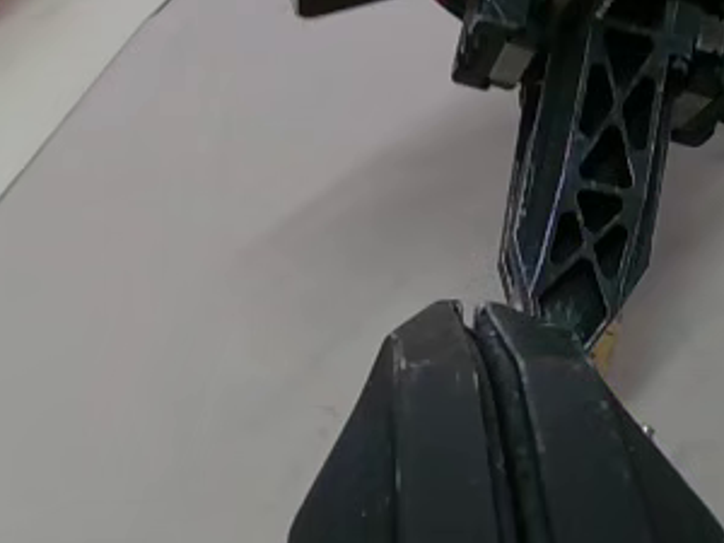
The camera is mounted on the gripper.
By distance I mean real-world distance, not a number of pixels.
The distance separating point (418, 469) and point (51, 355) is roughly 228mm.
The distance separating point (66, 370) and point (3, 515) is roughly 47mm.
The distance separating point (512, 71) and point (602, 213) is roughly 41mm.
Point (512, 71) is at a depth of 212mm.
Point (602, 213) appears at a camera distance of 192mm.
